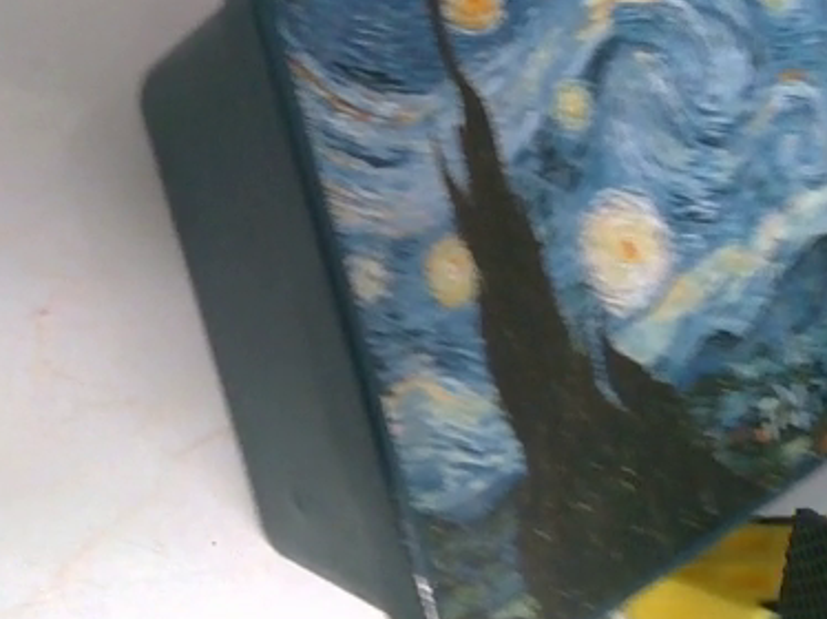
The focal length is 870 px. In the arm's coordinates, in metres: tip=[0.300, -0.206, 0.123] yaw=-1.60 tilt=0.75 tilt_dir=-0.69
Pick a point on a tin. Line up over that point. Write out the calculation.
Tin: at (618, 219)
Spot straight below the gripper: (102, 458)
Gap right in the picture ≈ 0.075 m
Gap up in the picture ≈ 0.045 m
Picture right, in the arm's axes = (cos(yaw), sin(yaw)) = (cos(-1.60), sin(-1.60)) = (-0.029, -1.000)
Picture up, in the arm's axes = (-sin(yaw), cos(yaw)) = (1.000, -0.029)
Move = gap right × picture right + gap up × picture up = 0.075 × (-0.029, -1.000) + 0.045 × (1.000, -0.029) = (0.043, -0.076) m
Goal = tip + move = (0.300, -0.206) + (0.043, -0.076) = (0.343, -0.282) m
Distance to move = √(0.043² + (-0.076)²) = 0.087 m
Lined up before the move (within 0.02 m)? 0.087 ≥ 0.02, so no
